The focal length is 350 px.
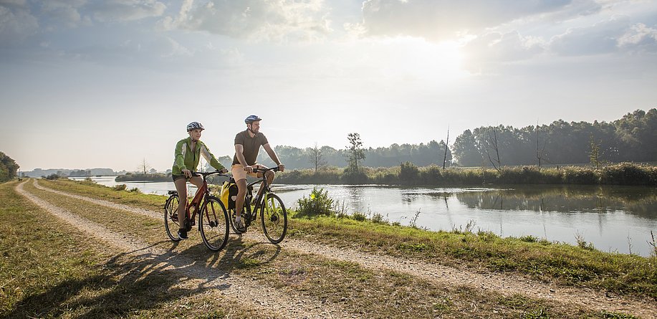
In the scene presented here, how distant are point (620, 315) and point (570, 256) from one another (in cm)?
210

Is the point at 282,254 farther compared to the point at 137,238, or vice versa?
the point at 137,238

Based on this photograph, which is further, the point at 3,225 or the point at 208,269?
the point at 3,225

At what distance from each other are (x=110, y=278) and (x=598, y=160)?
1535 inches

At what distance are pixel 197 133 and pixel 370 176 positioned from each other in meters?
41.5

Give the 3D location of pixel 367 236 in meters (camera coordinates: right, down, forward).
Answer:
(0.81, 1.59, 7.24)

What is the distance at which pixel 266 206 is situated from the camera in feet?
22.8

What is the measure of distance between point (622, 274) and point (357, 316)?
348 centimetres

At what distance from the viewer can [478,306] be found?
145 inches

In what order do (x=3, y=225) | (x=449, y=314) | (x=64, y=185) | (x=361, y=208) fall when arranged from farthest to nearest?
(x=64, y=185), (x=361, y=208), (x=3, y=225), (x=449, y=314)

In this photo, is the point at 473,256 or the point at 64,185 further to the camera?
the point at 64,185

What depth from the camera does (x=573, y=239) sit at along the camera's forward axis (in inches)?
399

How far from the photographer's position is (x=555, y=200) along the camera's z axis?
20.0m

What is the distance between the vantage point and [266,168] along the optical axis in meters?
6.71

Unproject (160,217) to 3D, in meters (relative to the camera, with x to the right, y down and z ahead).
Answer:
(-5.26, 1.82, 10.98)

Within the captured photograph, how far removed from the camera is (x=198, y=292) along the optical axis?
4.27m

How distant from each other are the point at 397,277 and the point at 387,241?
2.00m

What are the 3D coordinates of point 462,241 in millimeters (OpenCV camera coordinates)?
(2783, 1696, 7270)

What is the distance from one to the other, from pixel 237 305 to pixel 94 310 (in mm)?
1474

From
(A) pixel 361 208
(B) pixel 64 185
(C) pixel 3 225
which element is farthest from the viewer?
(B) pixel 64 185

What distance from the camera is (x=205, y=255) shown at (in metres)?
6.07

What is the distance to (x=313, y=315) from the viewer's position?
363 centimetres

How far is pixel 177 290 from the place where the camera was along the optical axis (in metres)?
4.32
